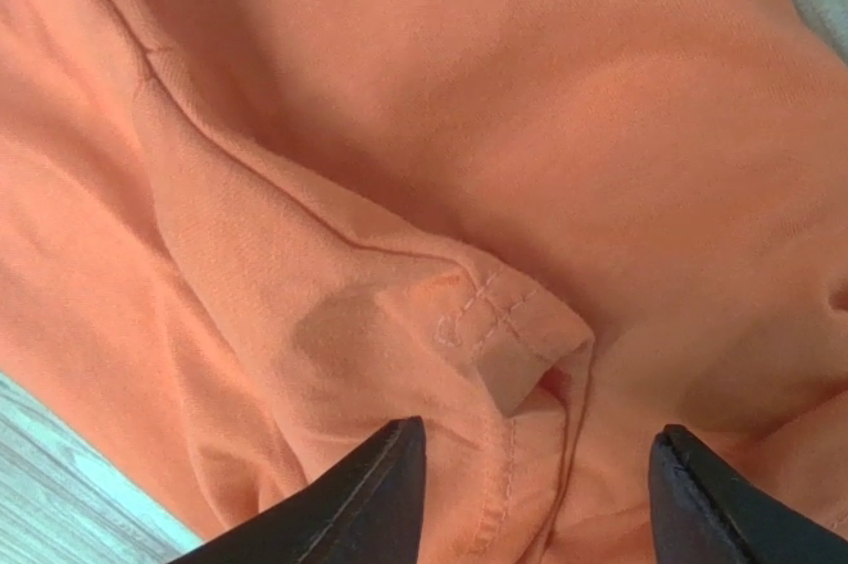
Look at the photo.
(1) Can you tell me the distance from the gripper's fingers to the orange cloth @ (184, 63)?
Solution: Approximately 8.9 centimetres.
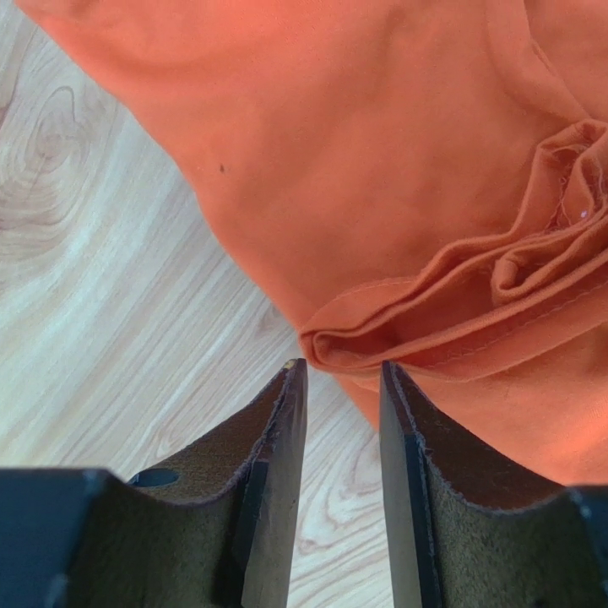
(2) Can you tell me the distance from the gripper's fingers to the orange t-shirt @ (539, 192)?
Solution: Approximately 8.4 centimetres.
